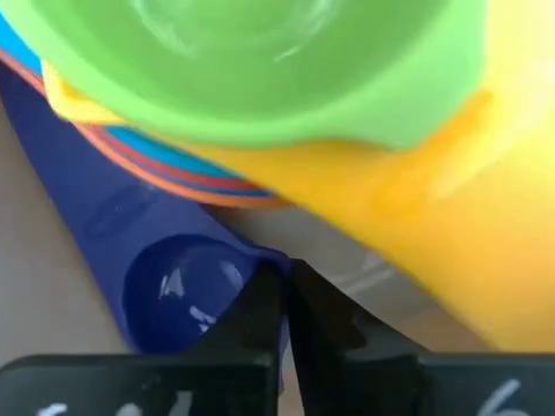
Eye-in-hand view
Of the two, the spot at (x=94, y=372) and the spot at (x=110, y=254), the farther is the spot at (x=110, y=254).
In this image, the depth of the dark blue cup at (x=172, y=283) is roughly 136 mm.
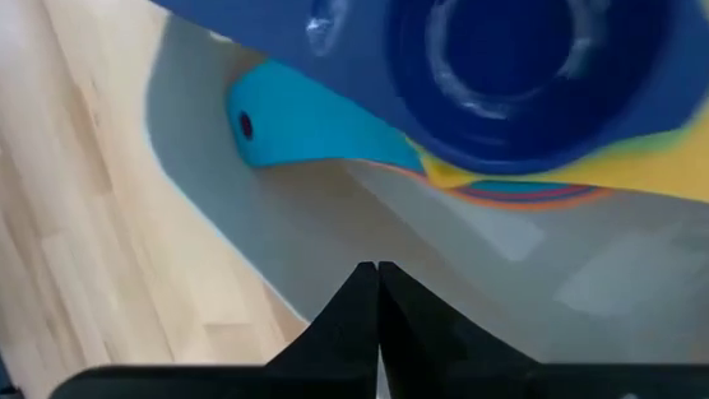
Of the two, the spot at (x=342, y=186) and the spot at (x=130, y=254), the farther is the spot at (x=130, y=254).
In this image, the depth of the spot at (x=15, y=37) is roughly 294 mm.
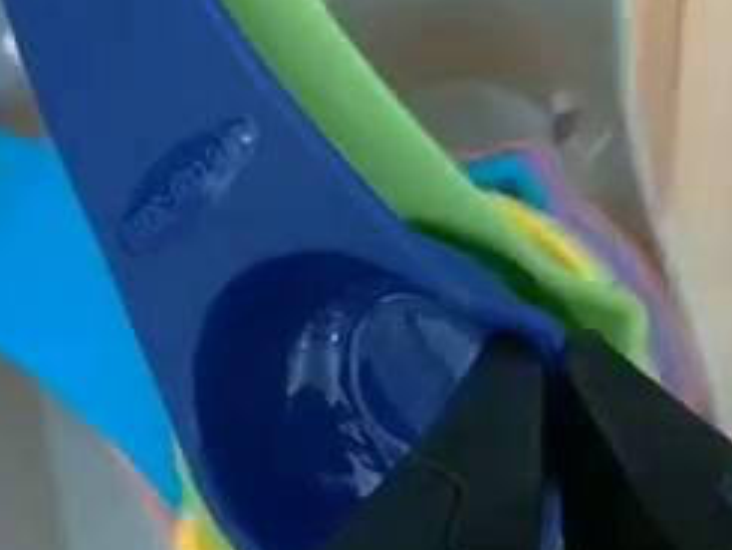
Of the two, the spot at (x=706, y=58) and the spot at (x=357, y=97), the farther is the spot at (x=706, y=58).
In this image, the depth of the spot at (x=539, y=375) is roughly 92 mm.
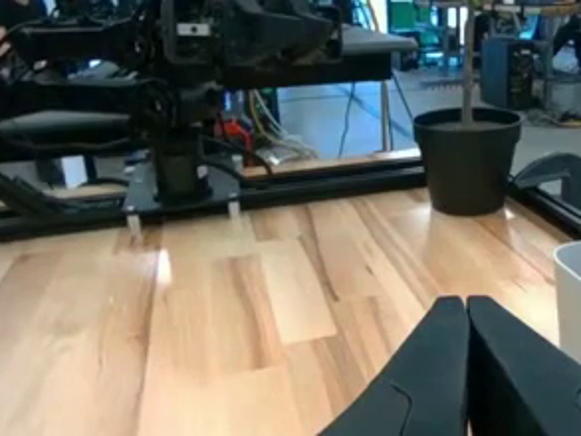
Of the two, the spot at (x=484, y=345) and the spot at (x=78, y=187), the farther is the spot at (x=78, y=187).
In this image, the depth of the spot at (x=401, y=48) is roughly 1063 mm.
